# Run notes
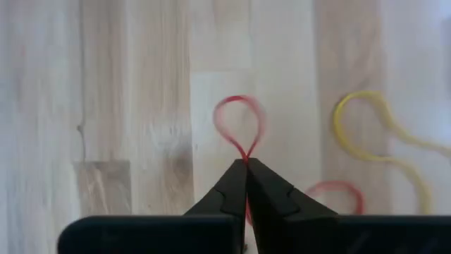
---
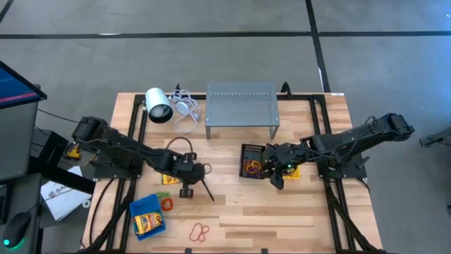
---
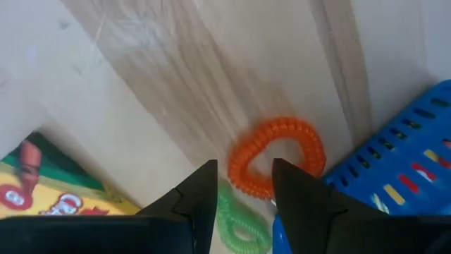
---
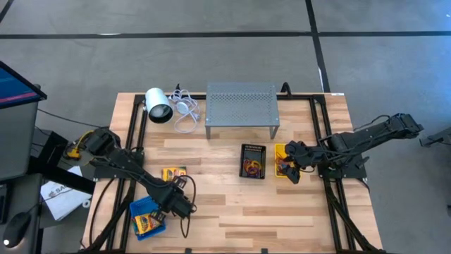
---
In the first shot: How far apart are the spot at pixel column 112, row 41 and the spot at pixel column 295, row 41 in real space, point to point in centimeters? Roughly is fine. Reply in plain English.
The direct distance between the spot at pixel column 112, row 41 and the spot at pixel column 295, row 41 works out to 13 centimeters.
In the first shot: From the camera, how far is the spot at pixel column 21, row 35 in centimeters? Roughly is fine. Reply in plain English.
Judging by eye, the spot at pixel column 21, row 35 is 16 centimeters from the camera.
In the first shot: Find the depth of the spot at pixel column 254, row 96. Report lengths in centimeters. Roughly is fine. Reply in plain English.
Along the camera's viewing axis, the spot at pixel column 254, row 96 is 16 centimeters out.
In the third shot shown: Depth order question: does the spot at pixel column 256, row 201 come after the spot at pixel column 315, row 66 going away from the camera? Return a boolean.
True
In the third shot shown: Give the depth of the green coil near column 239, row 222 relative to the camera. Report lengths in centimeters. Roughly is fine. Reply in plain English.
The green coil near column 239, row 222 sits 15 centimeters from the camera.
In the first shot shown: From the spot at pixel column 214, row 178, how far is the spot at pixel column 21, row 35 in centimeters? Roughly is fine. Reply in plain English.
In the real scene, the spot at pixel column 214, row 178 and the spot at pixel column 21, row 35 are separated by 17 centimeters, point to point.
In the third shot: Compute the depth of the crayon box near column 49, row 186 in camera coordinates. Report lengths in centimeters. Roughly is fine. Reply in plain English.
Measured from the camera, the crayon box near column 49, row 186 is 12 centimeters away.
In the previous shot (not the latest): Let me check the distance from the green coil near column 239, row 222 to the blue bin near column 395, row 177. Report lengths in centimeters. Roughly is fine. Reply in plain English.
A straight line from the green coil near column 239, row 222 to the blue bin near column 395, row 177 would be 10 centimeters long.
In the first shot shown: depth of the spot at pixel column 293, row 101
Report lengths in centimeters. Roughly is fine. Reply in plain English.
The depth at the spot at pixel column 293, row 101 is 16 centimeters.
